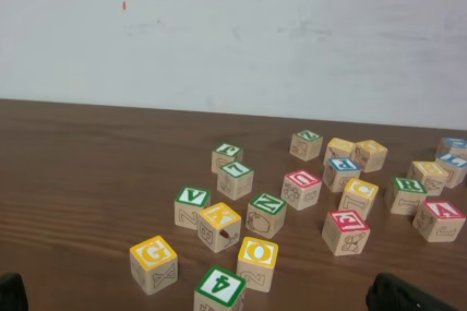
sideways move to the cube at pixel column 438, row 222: right: 233 millimeters
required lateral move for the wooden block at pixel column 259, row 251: right
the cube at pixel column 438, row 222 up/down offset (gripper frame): down: 122 millimeters
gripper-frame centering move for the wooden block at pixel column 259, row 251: right: 54 millimeters and down: 119 millimeters
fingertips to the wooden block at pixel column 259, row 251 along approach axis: 163 millimeters
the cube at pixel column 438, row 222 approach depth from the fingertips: 209 millimeters
